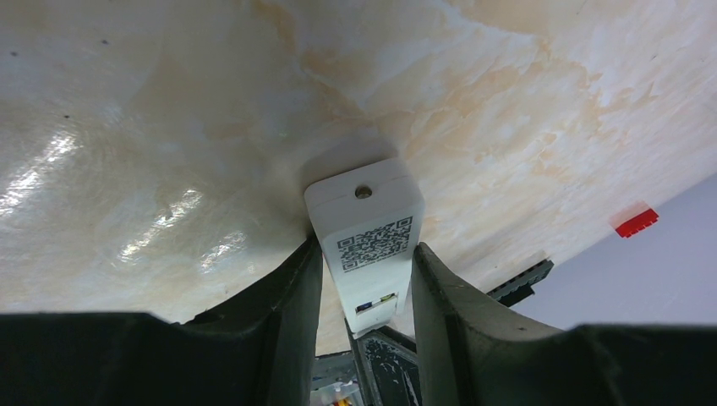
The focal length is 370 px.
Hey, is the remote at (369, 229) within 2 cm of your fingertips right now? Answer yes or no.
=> no
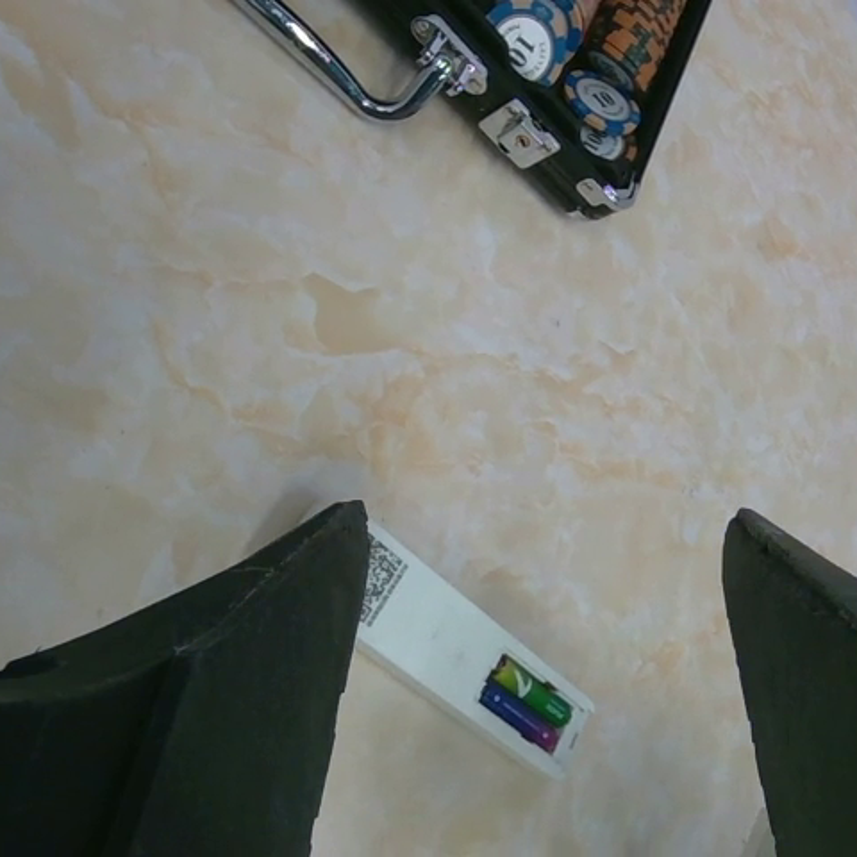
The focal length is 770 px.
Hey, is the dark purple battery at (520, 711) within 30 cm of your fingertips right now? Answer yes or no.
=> yes
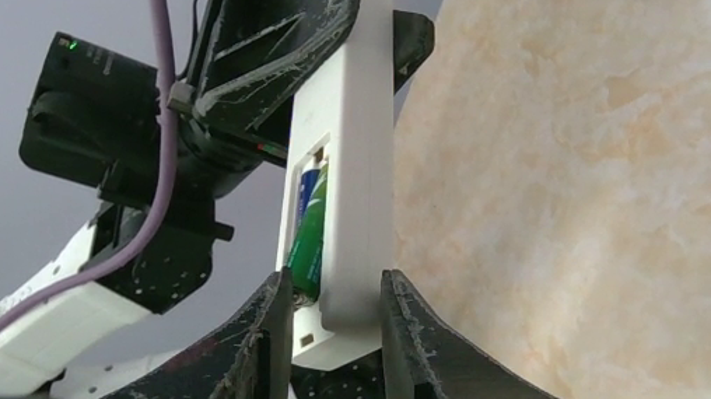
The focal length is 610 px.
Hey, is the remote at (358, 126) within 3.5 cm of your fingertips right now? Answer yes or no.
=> no
